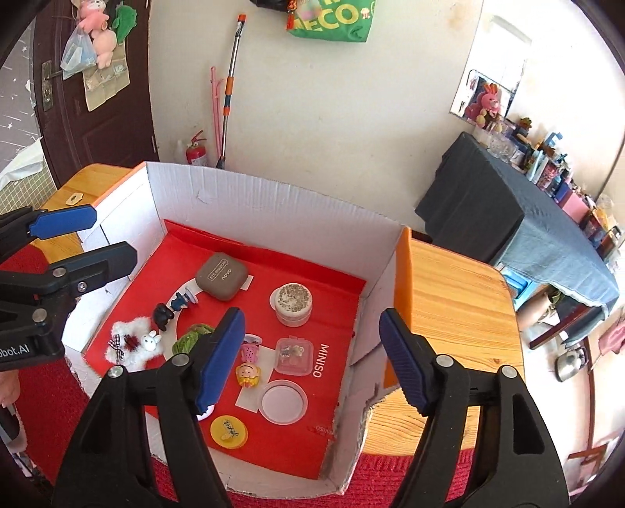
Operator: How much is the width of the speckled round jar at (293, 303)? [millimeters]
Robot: 37 millimeters
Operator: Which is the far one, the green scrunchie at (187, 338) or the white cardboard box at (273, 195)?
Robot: the white cardboard box
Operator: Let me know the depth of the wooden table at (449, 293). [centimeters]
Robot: 28.8 centimeters
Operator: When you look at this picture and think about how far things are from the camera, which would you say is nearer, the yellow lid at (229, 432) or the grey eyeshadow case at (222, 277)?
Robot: the yellow lid
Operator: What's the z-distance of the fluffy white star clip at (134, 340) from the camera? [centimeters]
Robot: 16.8 centimeters
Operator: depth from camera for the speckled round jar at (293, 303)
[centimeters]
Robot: 20.9 centimeters
